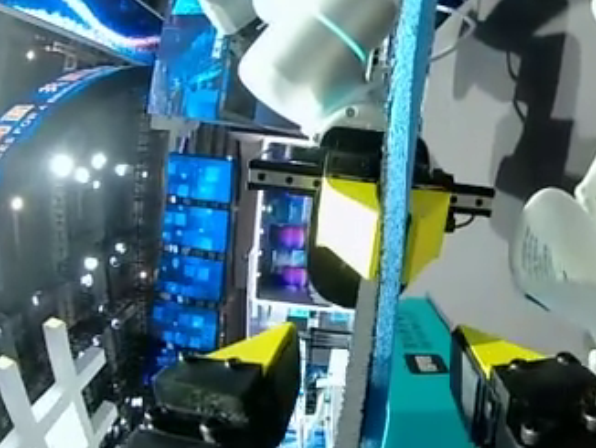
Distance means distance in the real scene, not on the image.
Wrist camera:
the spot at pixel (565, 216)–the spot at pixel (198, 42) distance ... 2.44 m.
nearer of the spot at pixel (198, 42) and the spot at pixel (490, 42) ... The spot at pixel (490, 42).
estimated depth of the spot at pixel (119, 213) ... 6.38 m.
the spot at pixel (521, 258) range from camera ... 0.13 m.
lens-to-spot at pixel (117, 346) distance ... 6.56 m.
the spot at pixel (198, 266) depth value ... 6.81 m.
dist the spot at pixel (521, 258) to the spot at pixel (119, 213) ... 7.07 m.
